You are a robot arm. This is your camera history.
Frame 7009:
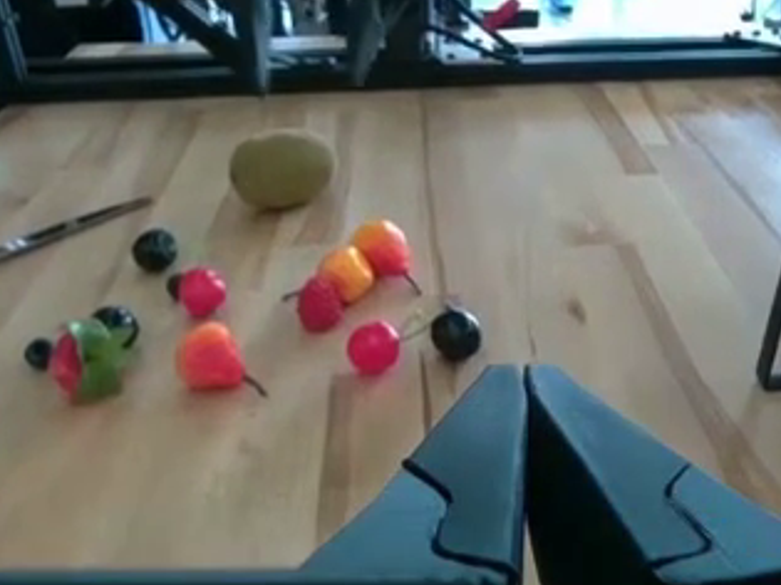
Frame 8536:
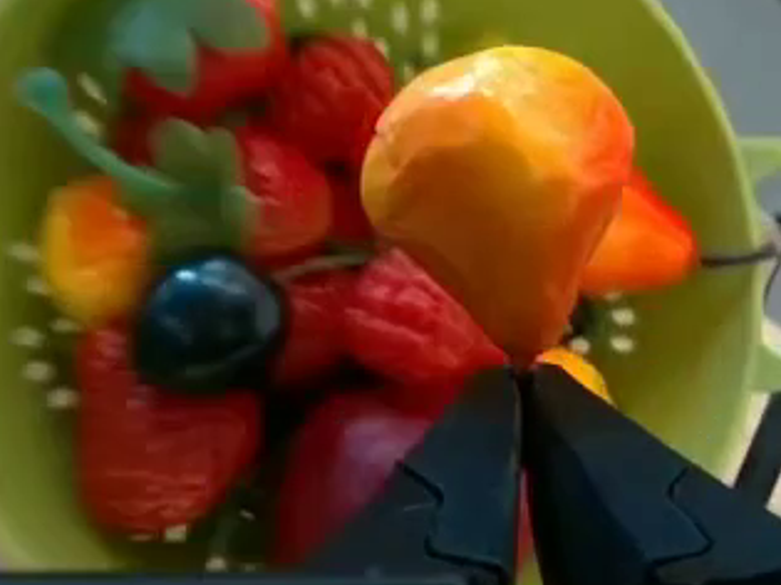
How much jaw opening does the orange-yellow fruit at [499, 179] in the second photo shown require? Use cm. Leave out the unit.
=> 2.9
